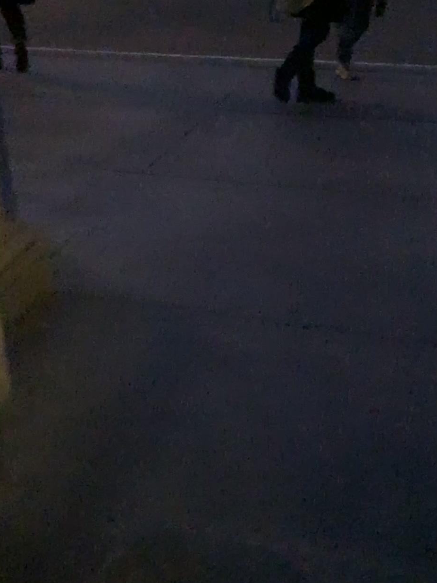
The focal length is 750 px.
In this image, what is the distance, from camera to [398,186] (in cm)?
401

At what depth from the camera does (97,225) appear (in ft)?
11.8

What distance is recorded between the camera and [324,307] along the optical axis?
2.88 m

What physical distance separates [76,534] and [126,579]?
0.65ft

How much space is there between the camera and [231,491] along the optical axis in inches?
77.9

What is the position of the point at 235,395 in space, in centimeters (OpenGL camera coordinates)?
(5, -33, -237)

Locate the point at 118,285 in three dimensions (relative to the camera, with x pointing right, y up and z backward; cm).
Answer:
(-40, 2, -304)

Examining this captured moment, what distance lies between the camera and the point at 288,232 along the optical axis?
3497mm

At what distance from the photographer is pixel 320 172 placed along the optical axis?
4.22 meters

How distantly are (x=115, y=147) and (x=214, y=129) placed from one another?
695 millimetres

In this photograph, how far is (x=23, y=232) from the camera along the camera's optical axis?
8.37 feet

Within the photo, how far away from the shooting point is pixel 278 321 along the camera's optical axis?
2787 millimetres

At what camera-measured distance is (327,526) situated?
1.87 metres

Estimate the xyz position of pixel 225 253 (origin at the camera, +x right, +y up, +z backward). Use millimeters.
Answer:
(28, 163, -3301)

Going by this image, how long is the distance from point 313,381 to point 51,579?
1081mm

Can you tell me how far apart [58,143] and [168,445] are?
3.04 meters
